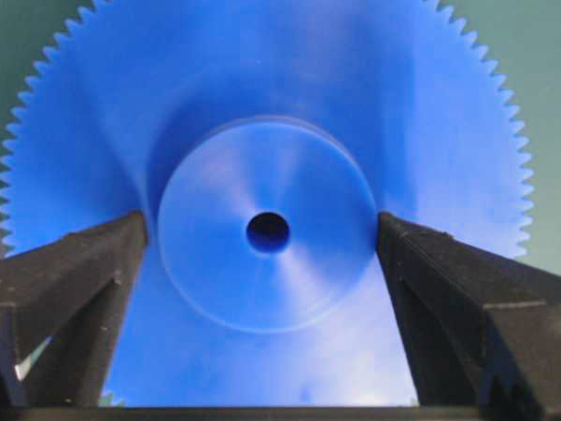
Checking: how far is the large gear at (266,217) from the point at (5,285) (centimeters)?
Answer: approx 8.6 cm
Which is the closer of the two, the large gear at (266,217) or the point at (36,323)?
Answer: The point at (36,323), by the look of it.
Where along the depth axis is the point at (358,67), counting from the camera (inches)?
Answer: Somewhere near 6.6 in.
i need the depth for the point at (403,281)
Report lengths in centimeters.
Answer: Looks like 14.2 cm.
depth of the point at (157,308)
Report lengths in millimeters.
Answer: 182 mm or so.
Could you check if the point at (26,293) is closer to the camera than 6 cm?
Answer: no
